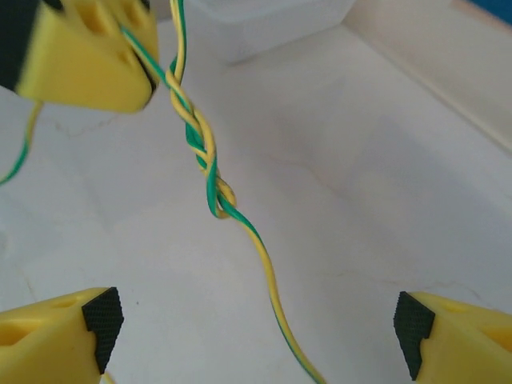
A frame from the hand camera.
To get the tool pointing straight at the white basket @ 238,30, which way do I go and by how much? Answer in centimeters.
left: 2.8, up: 7.8
Quick check: fingertips to the white basket @ 238,30, along the approach axis, how far? Answer in centimeters.
43.8
